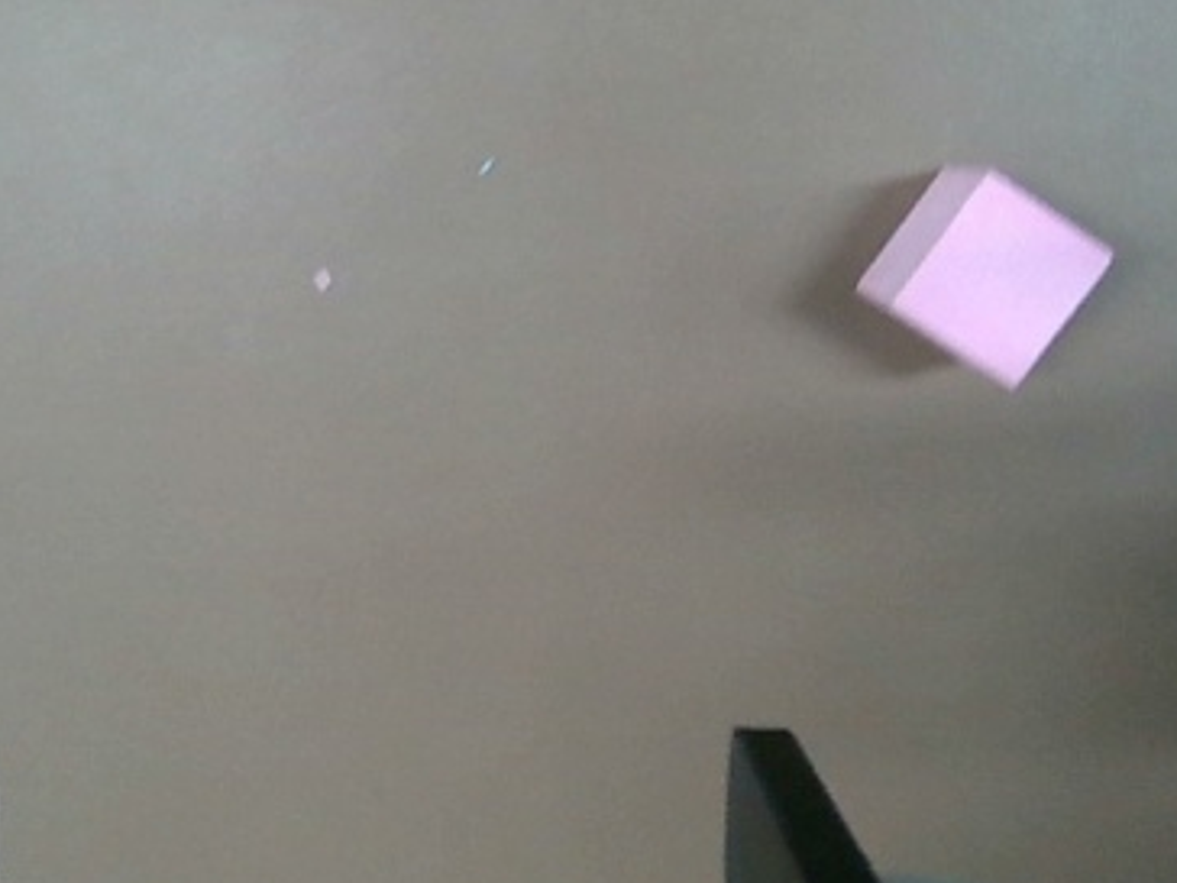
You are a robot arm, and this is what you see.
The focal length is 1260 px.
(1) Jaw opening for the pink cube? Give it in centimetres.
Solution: 7.3 centimetres
